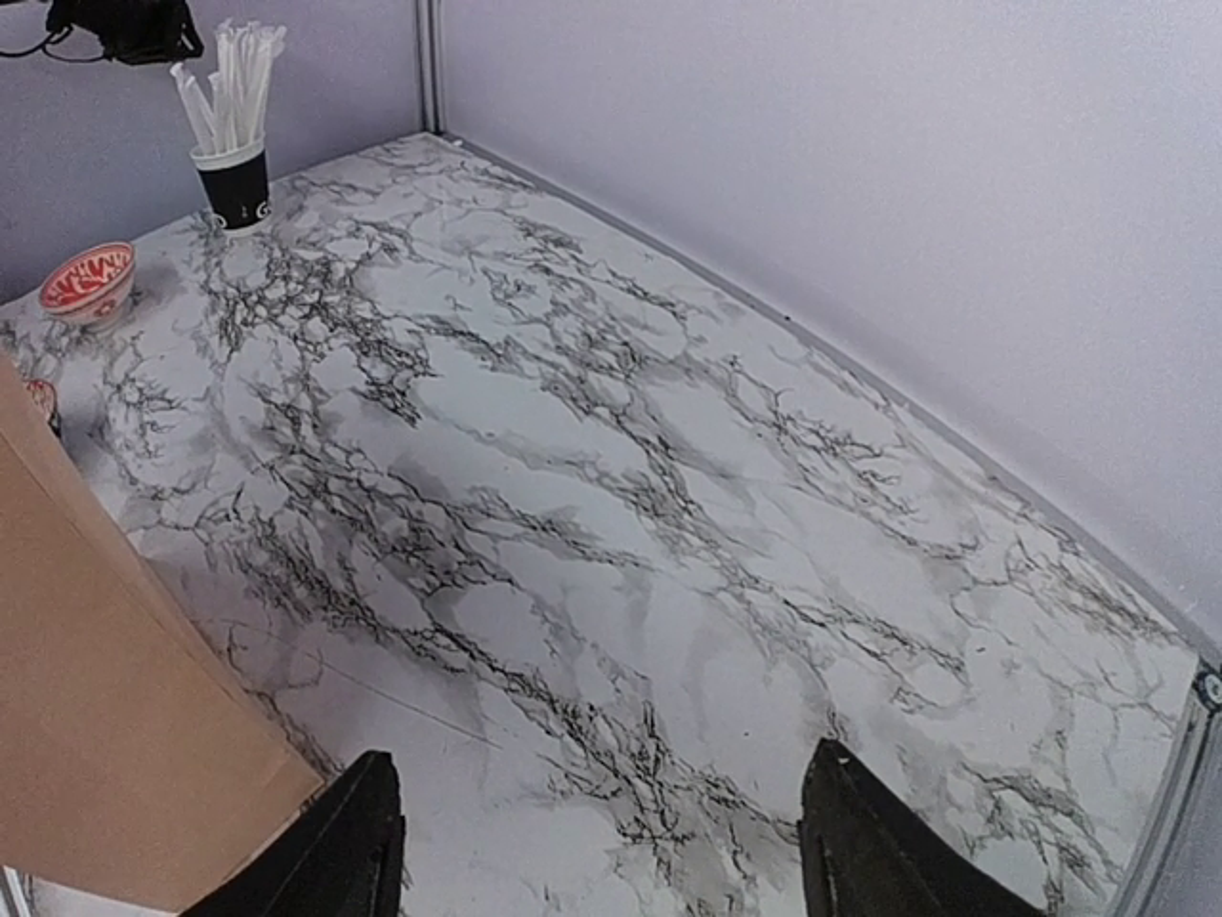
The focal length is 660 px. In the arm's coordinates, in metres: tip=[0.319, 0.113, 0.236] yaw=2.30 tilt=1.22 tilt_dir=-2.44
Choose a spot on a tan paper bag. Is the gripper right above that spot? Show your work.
Tan paper bag: at (146, 778)
Where the gripper would land: (561, 903)
Gap right in the picture ~ -0.150 m
Gap up in the picture ~ 0.012 m
Picture right, in the arm's axes = (cos(yaw), sin(yaw)) = (cos(2.30), sin(2.30)) = (-0.666, 0.746)
Picture up, in the arm's axes = (-sin(yaw), cos(yaw)) = (-0.746, -0.666)
Move = gap right * picture right + gap up * picture up = -0.150 * (-0.666, 0.746) + 0.012 * (-0.746, -0.666) = (0.091, -0.120) m
Target = tip + move = (0.319, 0.113) + (0.091, -0.120) = (0.410, -0.007) m
Distance to move = sqrt(0.091**2 + (-0.120)**2) = 0.151 m
Lined up (within 0.02 m)? 0.151 >= 0.02, so no
